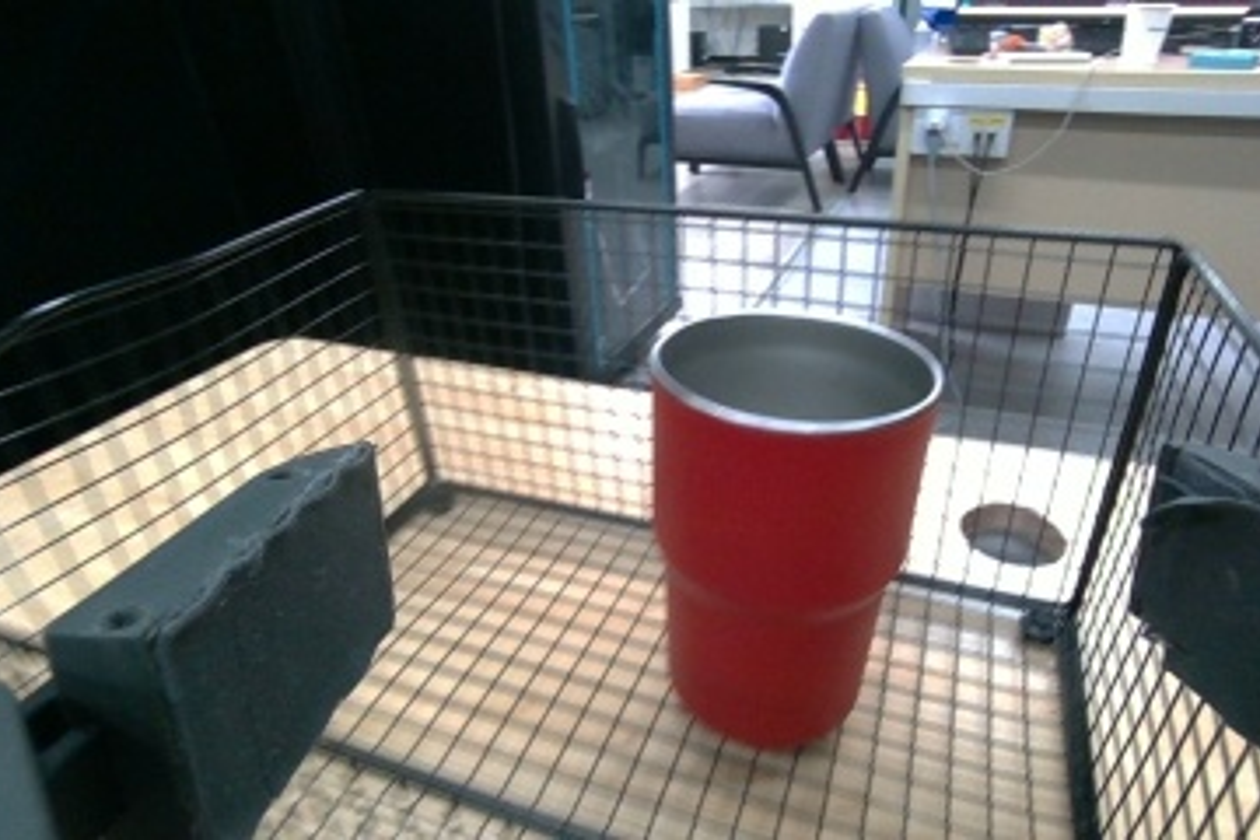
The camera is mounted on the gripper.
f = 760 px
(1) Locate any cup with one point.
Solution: [792, 526]
